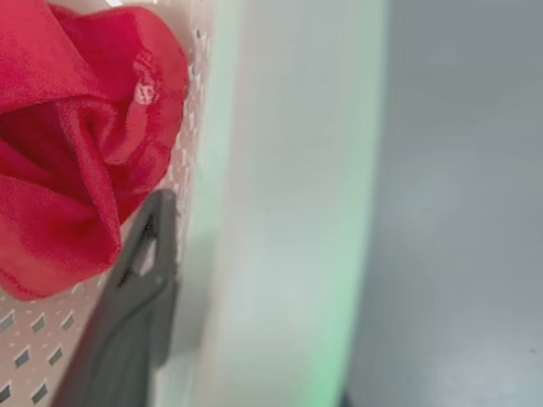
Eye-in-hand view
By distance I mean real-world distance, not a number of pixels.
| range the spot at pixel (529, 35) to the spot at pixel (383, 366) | 220 mm. |
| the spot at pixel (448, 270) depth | 346 mm. |
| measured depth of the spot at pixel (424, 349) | 375 mm. |
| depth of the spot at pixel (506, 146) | 308 mm. |
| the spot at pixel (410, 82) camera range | 289 mm. |
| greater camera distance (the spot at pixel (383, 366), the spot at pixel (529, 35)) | The spot at pixel (383, 366). |
